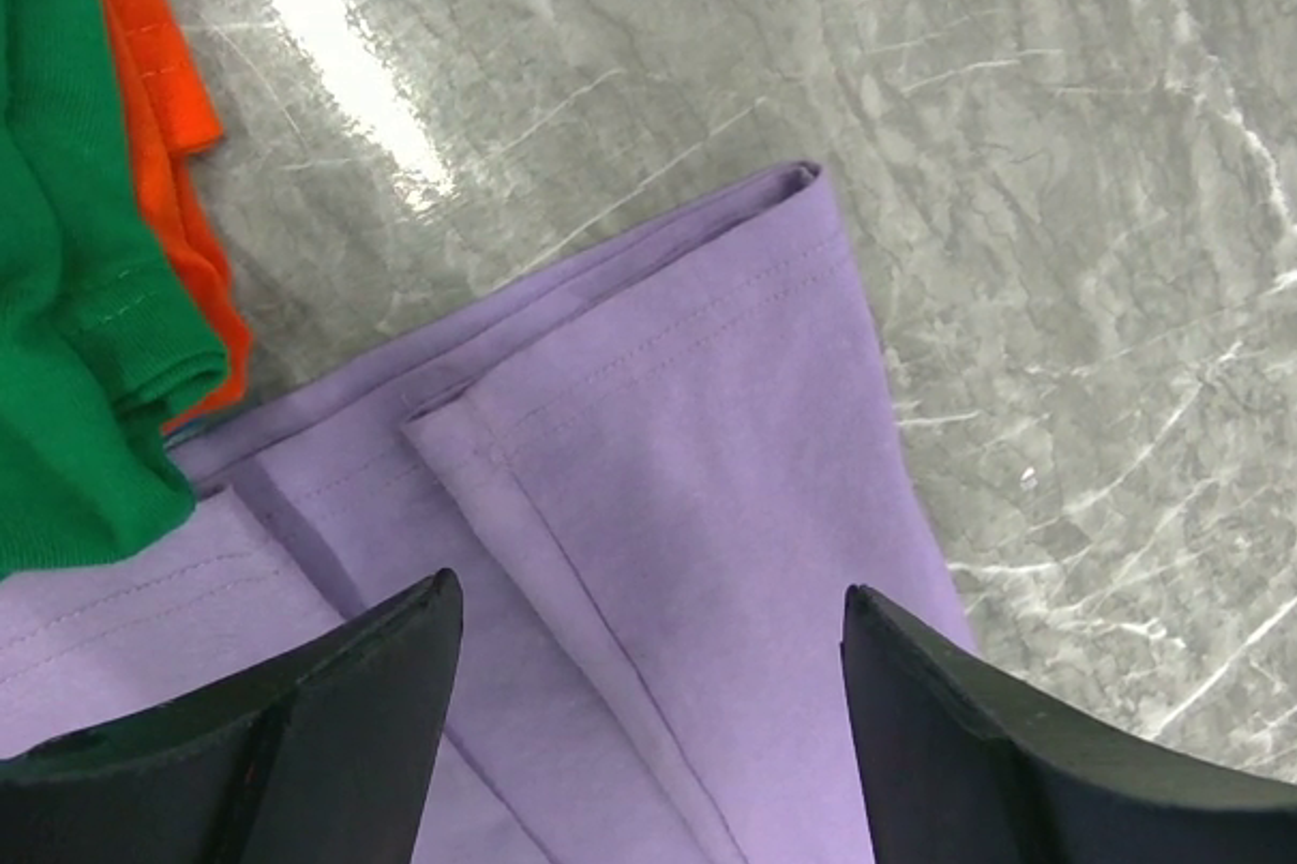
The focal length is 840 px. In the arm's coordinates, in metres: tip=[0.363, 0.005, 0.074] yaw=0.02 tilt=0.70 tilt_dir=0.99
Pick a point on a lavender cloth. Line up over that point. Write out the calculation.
Lavender cloth: at (639, 442)
Spot straight below the gripper: (553, 502)
Error right in the image ≈ 0.021 m
Error up in the image ≈ 0.014 m
Image right, in the arm's axes = (cos(yaw), sin(yaw)) = (cos(0.02), sin(0.02)) = (1.000, 0.020)
Image up, in the arm's axes = (-sin(yaw), cos(yaw)) = (-0.020, 1.000)
Move = error right × image right + error up × image up = 0.021 × (1.000, 0.020) + 0.014 × (-0.020, 1.000) = (0.021, 0.014) m
Goal = tip + move = (0.363, 0.005) + (0.021, 0.014) = (0.384, 0.019) m
Length of the move = √(0.021² + 0.014²) = 0.025 m
Lined up before moving (within 0.02 m)? 0.025 ≥ 0.02, so no
